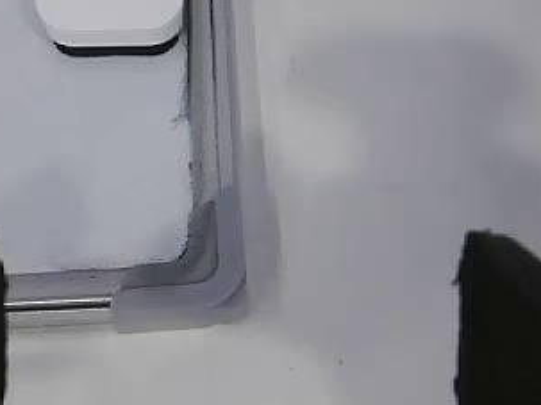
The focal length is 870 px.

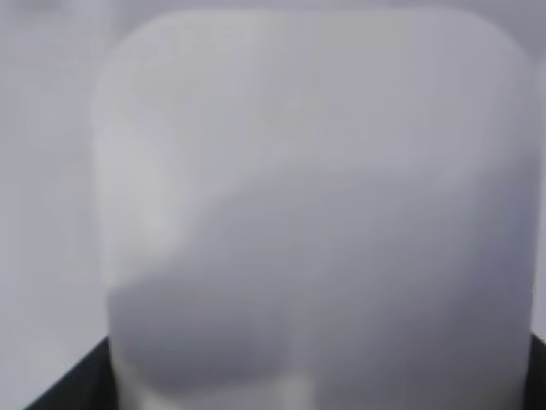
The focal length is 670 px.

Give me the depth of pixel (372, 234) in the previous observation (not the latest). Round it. 33 cm
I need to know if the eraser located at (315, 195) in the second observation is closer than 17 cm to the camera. yes
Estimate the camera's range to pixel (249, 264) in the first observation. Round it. 32 cm
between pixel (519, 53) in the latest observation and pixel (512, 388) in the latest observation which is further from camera pixel (519, 53) in the latest observation
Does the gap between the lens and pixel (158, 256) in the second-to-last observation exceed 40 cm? no
